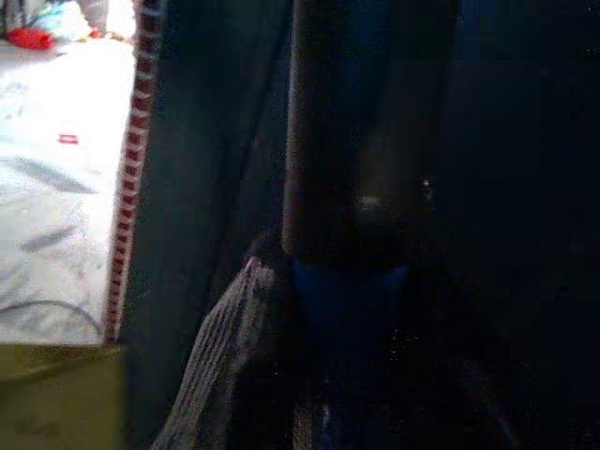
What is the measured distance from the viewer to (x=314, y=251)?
6.3cm

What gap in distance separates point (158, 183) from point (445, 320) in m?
0.420

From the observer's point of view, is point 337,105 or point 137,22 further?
point 137,22

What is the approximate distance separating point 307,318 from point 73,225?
49.87 inches

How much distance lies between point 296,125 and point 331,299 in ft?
0.098

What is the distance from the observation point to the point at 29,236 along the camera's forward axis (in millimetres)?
1043

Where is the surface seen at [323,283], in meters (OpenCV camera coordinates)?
(0.004, 0.011, 0.064)

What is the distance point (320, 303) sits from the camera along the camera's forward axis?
0.066m

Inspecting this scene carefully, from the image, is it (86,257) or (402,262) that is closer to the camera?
(402,262)

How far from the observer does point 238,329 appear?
6.2cm

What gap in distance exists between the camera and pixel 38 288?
0.930m

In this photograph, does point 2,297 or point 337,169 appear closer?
point 337,169

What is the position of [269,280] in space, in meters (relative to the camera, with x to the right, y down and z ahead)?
(-0.005, 0.011, 0.067)

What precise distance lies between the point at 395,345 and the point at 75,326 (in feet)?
3.310

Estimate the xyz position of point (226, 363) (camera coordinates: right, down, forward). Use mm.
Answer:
(-12, 23, 60)

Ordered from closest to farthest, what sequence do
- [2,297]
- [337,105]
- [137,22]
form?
[337,105]
[137,22]
[2,297]

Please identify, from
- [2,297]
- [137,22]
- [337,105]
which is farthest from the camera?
[2,297]

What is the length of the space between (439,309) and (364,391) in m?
0.021

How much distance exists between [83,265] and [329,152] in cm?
114.7

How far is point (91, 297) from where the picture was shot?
95.4 cm

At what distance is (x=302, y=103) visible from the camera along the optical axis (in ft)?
0.197

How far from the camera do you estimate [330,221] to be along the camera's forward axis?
0.199 feet

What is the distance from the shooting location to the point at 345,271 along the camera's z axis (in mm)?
62
